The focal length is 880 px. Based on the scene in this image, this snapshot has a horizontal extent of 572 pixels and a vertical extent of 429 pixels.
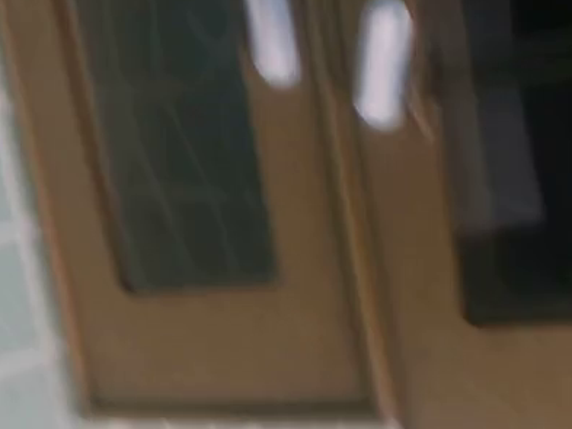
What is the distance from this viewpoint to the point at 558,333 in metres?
0.28

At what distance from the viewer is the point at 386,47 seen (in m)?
0.28

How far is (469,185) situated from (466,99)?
0.03 m

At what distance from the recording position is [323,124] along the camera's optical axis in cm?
30.2

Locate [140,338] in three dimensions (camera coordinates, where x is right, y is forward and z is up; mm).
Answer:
(-57, 347, -49)

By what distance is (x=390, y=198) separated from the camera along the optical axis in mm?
295

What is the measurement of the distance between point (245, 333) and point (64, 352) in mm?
72

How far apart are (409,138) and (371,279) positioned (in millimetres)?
51

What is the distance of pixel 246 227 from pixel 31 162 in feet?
0.29

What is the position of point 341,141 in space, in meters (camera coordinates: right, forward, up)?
(0.019, 0.300, 0.025)

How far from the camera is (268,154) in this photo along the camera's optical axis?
31.6cm

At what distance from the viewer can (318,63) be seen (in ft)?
0.98

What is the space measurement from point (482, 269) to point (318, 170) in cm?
6.6

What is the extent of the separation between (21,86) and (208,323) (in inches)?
4.55

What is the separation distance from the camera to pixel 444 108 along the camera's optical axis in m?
0.29

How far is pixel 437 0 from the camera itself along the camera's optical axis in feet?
0.93

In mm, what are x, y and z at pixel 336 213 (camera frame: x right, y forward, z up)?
(18, 304, 1)

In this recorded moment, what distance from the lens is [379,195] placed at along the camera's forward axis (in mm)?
297
